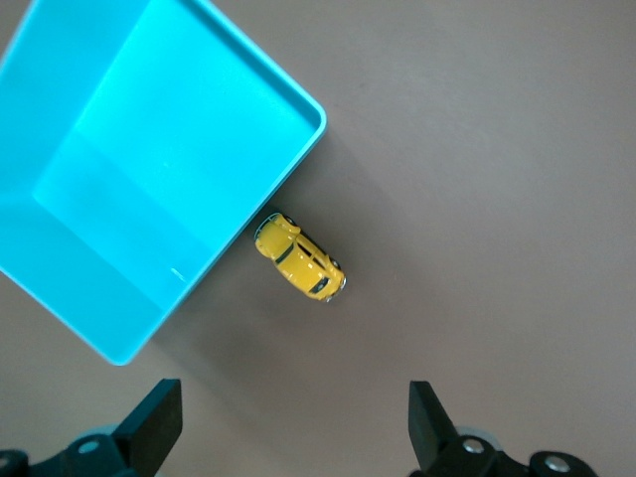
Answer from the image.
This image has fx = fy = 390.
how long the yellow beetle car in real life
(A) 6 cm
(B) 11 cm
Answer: (B) 11 cm
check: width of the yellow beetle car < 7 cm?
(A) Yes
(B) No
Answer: (A) Yes
